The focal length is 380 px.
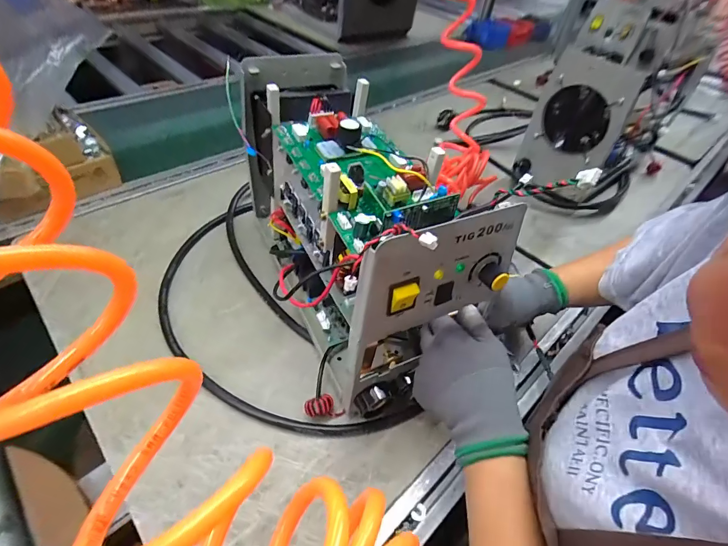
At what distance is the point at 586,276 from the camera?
42.6 cm

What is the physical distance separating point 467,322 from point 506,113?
0.84 m

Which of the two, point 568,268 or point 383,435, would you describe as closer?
point 383,435

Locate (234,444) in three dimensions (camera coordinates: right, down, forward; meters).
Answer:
(-0.130, 0.172, 0.377)

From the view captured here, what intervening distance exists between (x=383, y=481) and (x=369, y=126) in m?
0.38

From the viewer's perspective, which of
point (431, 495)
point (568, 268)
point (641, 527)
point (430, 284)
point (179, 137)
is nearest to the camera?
point (641, 527)

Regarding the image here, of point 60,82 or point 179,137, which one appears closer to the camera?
point 60,82

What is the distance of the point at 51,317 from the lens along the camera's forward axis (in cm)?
46.4

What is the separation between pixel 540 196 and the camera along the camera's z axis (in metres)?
0.69

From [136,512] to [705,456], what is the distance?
41.9 cm

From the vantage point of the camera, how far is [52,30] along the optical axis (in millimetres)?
534

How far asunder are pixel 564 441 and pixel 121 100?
40.04 inches

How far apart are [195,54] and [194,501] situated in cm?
136.5

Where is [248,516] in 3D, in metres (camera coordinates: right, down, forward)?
(-0.102, 0.216, 0.334)

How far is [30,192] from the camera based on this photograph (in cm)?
54.3

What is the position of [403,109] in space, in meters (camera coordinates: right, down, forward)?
(0.100, -0.420, 0.964)

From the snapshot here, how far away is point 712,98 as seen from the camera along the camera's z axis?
54.04 inches

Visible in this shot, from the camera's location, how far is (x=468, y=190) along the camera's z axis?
0.63 m

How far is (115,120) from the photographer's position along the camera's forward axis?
805 mm

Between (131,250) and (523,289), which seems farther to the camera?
(131,250)

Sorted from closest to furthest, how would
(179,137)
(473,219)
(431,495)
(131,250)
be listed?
1. (473,219)
2. (431,495)
3. (131,250)
4. (179,137)

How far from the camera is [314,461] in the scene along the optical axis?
374mm

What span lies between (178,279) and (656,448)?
1.697 feet
